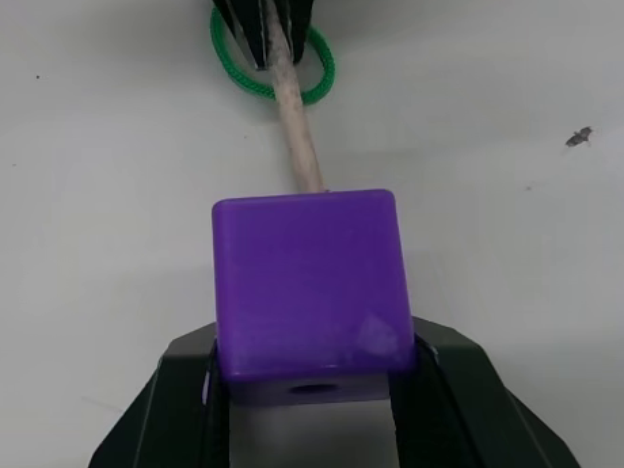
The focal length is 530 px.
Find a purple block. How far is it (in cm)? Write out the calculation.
Location: (314, 316)
Edge pixels: (217, 304), (406, 292)
Apparent size = sqrt((406 - 217)^2 + (304 - 292)^2) = 189 px
True size ≈ 2.7 cm
Distance from the camera = focal length * true size / apparent size = 530 * 2.7 / 189 = 7.6 cm
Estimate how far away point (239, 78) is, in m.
0.121
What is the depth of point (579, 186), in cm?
11.5
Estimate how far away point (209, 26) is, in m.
0.128
